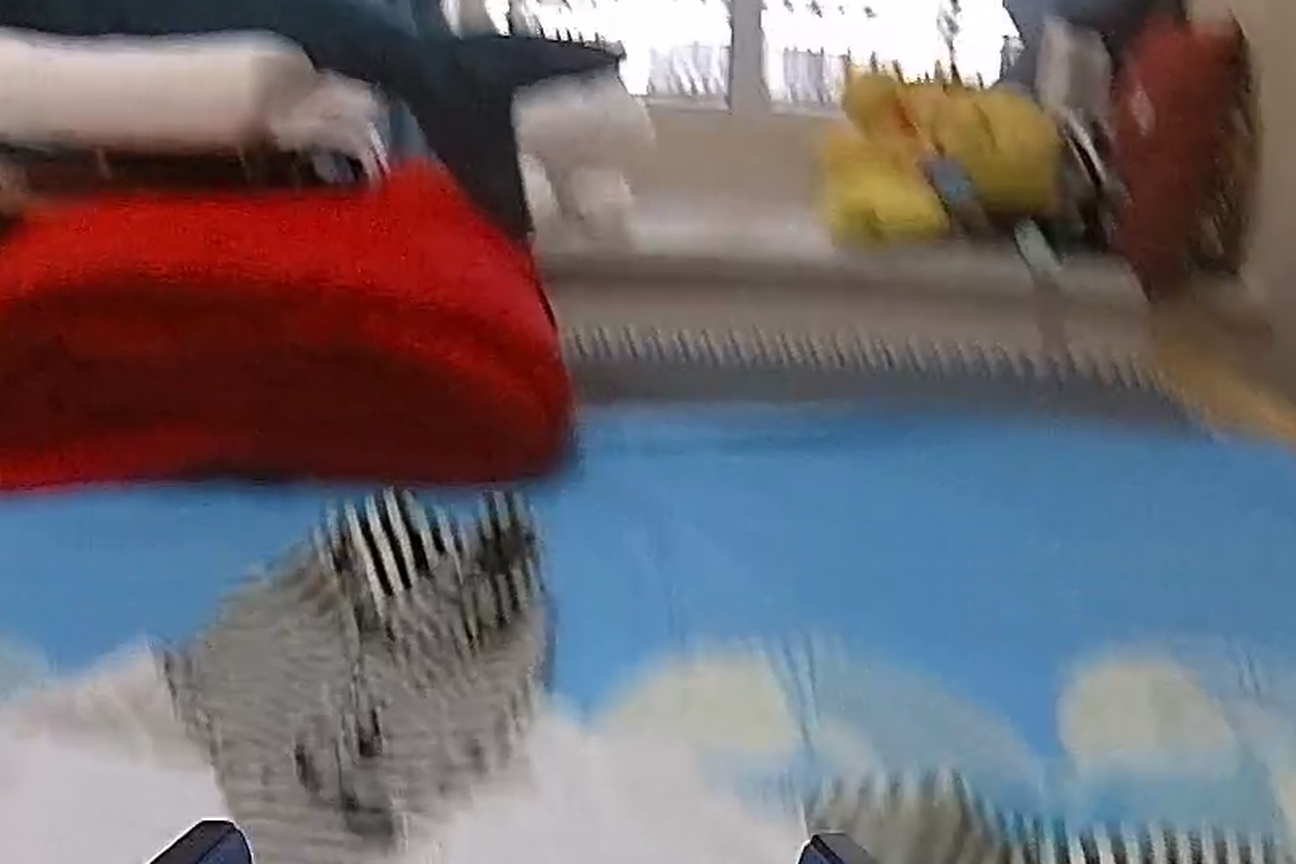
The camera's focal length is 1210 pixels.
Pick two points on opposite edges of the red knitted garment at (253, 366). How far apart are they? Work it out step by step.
Physical size ≈ 25.7 cm
Endpoints: (250, 196), (255, 474)
Size in pixels = √((255 − 250)² + (474 − 196)²) = 278 px
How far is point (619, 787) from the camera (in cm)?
65.2
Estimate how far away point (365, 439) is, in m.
1.07
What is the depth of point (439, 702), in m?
0.73
